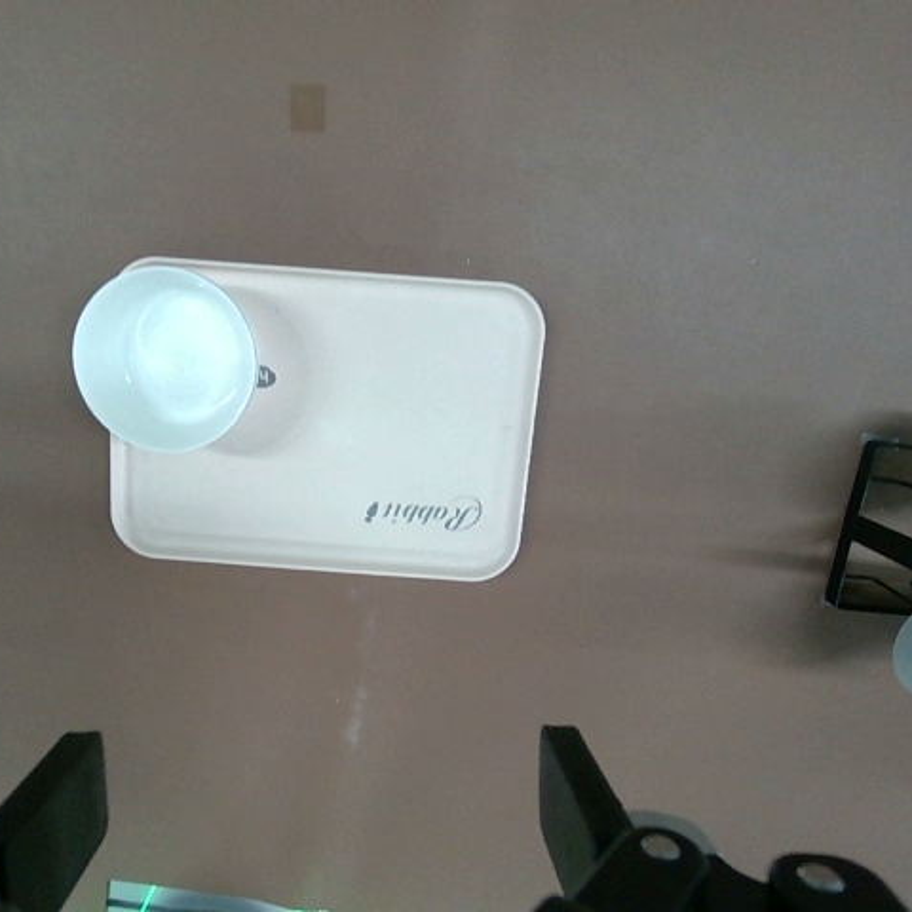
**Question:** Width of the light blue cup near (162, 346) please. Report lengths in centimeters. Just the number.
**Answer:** 11.7

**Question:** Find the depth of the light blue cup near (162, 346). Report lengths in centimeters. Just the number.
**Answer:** 51.4

